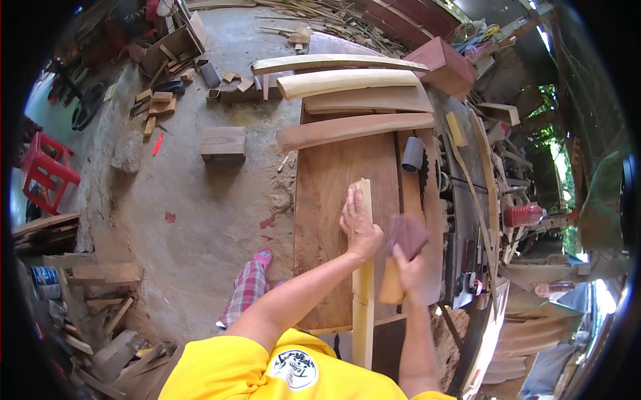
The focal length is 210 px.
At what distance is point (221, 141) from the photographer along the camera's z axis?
106.7 centimetres

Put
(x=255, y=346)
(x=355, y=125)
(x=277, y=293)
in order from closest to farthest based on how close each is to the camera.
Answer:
(x=255, y=346) < (x=277, y=293) < (x=355, y=125)

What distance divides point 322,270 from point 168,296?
1312mm

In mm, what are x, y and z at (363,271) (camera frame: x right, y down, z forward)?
(83, 142, 416)

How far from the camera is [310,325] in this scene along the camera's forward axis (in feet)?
1.364

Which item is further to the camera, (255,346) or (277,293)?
(277,293)

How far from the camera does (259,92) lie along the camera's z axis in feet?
4.331

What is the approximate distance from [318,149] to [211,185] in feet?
3.225

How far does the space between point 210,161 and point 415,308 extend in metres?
1.346

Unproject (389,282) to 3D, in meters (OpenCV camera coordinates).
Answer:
(0.143, 0.171, 0.416)

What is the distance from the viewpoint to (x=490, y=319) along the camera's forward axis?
0.970m

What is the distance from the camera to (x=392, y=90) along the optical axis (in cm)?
58.7

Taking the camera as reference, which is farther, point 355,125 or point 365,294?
point 355,125

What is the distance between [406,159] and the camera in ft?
1.819

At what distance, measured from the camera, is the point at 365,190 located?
0.436 meters

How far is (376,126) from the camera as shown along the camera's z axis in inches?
20.78

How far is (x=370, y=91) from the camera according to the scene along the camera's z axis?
54.7 centimetres

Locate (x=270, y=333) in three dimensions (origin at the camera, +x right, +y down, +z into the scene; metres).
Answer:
(-0.075, 0.176, 0.234)

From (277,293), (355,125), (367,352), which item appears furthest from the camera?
(355,125)

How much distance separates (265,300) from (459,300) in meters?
0.834

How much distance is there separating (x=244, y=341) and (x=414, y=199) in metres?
0.561

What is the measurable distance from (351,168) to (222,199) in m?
0.987

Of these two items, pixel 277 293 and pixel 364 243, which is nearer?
pixel 277 293
